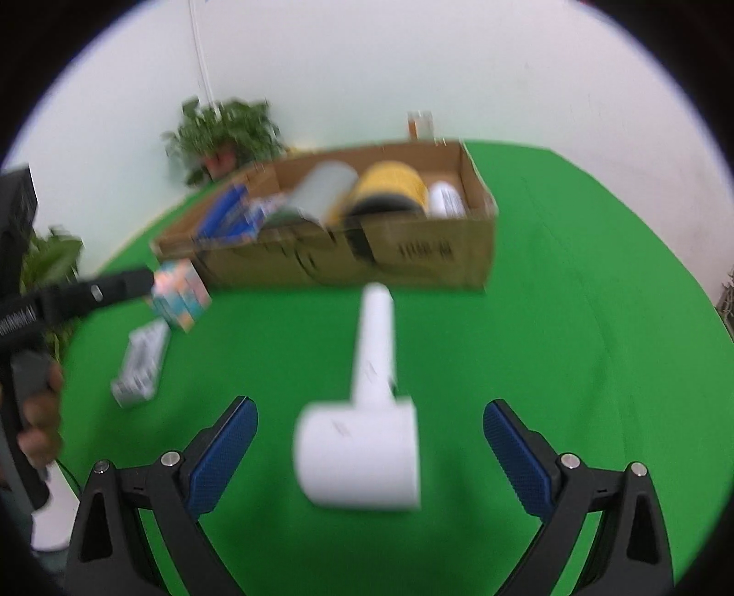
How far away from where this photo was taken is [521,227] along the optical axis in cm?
31.4

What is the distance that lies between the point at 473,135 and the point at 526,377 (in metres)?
0.951

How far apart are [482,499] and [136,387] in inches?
12.49

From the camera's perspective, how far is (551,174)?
1.561 ft

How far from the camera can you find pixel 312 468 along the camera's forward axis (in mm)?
112

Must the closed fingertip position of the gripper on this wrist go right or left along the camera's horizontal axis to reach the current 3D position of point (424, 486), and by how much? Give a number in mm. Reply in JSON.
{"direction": "right", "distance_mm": 31}

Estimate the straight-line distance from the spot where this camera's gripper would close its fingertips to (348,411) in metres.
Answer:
0.016

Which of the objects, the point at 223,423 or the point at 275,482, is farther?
the point at 275,482

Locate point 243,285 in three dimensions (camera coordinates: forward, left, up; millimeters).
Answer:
(291, 141, 31)

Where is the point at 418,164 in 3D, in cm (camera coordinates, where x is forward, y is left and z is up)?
(46.6, -9.2, 28.1)

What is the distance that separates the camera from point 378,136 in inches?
34.41

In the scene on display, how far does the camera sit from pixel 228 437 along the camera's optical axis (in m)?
0.081

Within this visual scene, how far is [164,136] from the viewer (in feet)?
2.172

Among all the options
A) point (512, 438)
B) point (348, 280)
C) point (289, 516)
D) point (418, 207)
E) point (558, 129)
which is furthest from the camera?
point (558, 129)

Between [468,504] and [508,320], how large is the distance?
149 millimetres

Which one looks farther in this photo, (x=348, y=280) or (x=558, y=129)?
(x=558, y=129)

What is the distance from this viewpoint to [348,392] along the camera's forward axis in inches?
7.66

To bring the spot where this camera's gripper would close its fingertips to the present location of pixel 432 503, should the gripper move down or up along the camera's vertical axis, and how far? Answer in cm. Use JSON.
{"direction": "down", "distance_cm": 7.2}

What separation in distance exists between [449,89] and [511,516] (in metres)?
1.069

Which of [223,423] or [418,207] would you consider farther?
[418,207]

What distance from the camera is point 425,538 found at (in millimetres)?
116

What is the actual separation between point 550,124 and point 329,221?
997 millimetres

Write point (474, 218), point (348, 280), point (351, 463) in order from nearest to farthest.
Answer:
point (351, 463)
point (474, 218)
point (348, 280)

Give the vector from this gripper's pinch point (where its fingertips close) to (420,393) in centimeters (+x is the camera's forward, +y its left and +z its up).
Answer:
(5.5, -3.4, -1.8)

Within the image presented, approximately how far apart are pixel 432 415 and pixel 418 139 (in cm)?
91.1

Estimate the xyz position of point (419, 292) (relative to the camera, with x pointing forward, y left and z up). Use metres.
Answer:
(0.253, -0.046, 0.019)

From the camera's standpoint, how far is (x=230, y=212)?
32.1 cm
